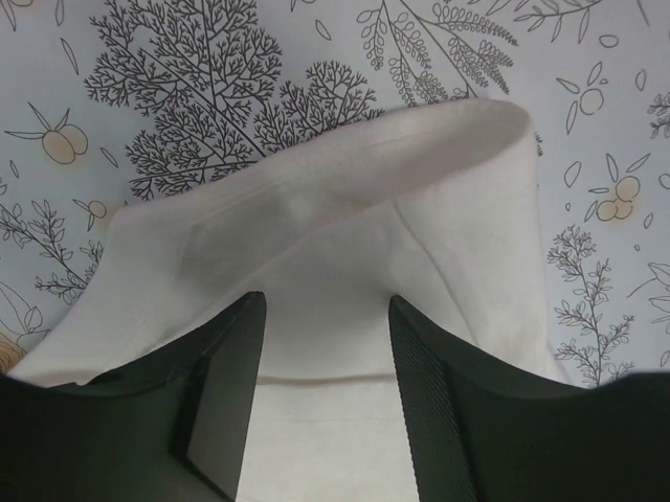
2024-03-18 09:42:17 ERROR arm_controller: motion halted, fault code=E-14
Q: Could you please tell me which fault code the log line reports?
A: Fault code E-14.
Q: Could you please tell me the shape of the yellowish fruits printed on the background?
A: The printed fruits are round.
Q: The cloth seen at (345, 188) further away than the spot at pixel (605, 463)? Reply YES or NO.
A: YES
Q: Does the spot at pixel (310, 483) lie farther from the camera than the spot at pixel (112, 350)? Reply YES or NO.
A: YES
Q: Camera-to-spot at pixel (28, 288) range in mm? Digits only.
A: 154
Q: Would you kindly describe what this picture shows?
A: A piece of plain, pale cloth lies loosely folded on a white surface printed with dark plant sketches and small round fruits, with two dark gripper fingers reaching in from the bottom.
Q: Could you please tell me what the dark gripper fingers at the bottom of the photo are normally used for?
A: They are normally used for grasping and holding objects.
